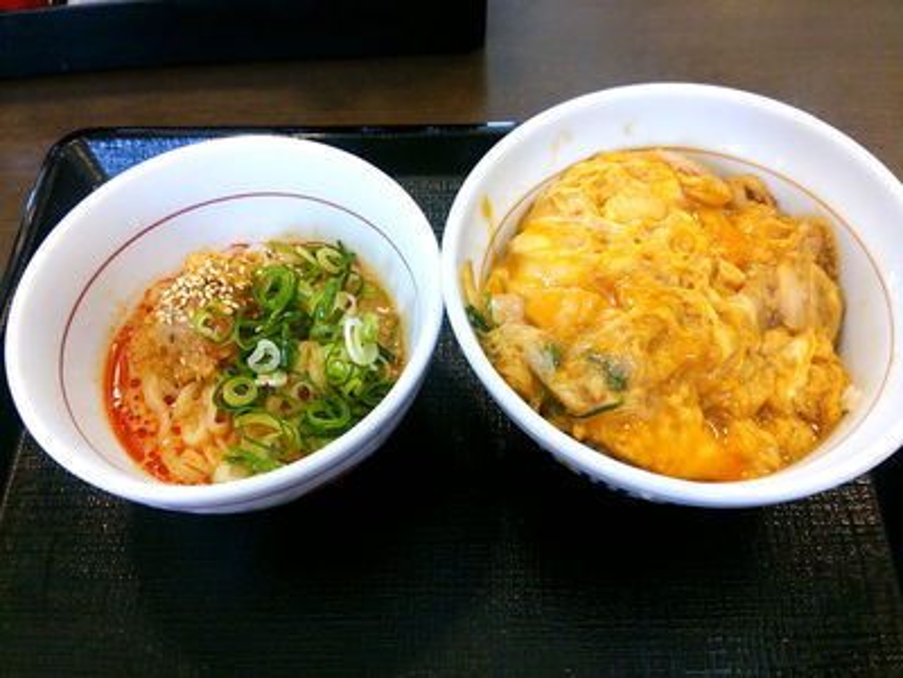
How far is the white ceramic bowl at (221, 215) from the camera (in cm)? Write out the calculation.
Edges: (8, 323), (442, 323)
Actual span: about 16.1 cm
Span in pixels = 442 - 8 = 434 px
Focal length: about 780 px
Distance = focal length * actual span / span in pixels = 780 * 16.1 / 434 = 28.9 cm
